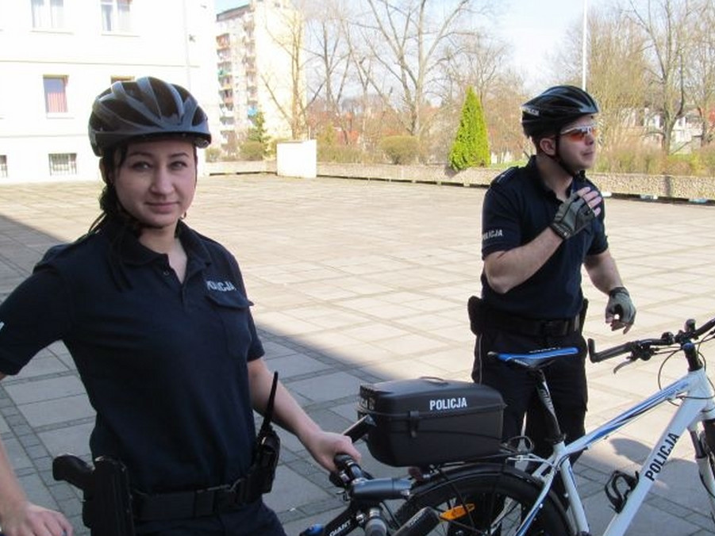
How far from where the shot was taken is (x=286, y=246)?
12.7 meters

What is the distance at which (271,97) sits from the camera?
5116 centimetres

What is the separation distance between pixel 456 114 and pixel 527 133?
42.4 m

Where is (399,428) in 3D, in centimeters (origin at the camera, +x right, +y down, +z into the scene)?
(11, 43, 210)

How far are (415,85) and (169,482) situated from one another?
43117 millimetres

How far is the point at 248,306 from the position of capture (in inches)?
74.9

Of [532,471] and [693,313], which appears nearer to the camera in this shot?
[532,471]

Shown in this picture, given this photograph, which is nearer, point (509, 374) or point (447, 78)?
point (509, 374)

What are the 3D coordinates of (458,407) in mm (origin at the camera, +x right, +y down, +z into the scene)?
(283, 392, 2176)

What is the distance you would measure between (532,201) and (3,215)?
17.8 m

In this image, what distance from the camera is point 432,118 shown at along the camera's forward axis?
44.1 meters

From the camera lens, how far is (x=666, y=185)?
20032mm

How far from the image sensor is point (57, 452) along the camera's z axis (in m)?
4.42

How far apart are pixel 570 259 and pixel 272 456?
1579 mm

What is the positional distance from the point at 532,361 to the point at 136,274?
144cm

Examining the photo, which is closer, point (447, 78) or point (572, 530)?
point (572, 530)

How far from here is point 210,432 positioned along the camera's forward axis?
1.70 metres

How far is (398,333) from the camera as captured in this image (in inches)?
279

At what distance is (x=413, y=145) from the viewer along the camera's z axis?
30.7 m

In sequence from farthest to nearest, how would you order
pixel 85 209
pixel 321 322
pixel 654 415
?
1. pixel 85 209
2. pixel 321 322
3. pixel 654 415

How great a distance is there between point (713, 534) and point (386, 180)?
88.5ft

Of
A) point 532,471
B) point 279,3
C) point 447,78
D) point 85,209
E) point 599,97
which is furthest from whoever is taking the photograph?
point 279,3

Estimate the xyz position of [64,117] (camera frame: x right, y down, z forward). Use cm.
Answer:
(-1132, -582, 3050)
